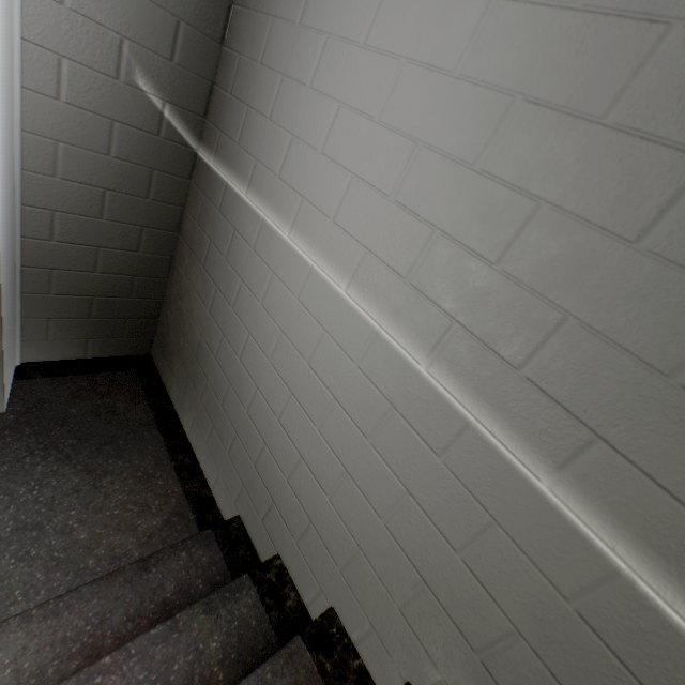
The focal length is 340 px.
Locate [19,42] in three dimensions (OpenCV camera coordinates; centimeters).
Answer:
(-123, -114, 130)

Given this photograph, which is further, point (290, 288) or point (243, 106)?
point (243, 106)

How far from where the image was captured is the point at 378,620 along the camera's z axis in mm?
1155

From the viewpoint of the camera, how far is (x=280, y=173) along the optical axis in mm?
1411

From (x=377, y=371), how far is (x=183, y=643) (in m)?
1.14

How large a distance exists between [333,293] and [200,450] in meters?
1.44

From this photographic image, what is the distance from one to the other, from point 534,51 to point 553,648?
135 cm

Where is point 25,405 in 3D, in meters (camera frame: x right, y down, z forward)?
(-1.77, 0.35, 1.91)

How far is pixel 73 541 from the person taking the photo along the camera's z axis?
1.54 metres

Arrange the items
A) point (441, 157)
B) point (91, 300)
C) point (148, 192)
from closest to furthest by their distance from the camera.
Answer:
point (441, 157) → point (148, 192) → point (91, 300)

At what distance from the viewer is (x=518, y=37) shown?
2.57ft

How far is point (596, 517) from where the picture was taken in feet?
2.37

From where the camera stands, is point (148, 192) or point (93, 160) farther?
point (148, 192)

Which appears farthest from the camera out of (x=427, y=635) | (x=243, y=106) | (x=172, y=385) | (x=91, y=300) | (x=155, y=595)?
(x=172, y=385)

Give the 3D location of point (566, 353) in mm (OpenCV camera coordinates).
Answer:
(488, 24, 746)

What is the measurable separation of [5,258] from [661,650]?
2.44 meters

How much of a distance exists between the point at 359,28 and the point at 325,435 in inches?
54.2

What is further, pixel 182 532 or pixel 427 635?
pixel 182 532

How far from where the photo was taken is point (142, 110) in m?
1.66

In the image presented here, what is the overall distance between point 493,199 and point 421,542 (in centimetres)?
97

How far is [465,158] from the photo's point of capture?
88 cm

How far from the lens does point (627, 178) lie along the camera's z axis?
2.18ft

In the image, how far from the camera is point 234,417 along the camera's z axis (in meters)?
1.77
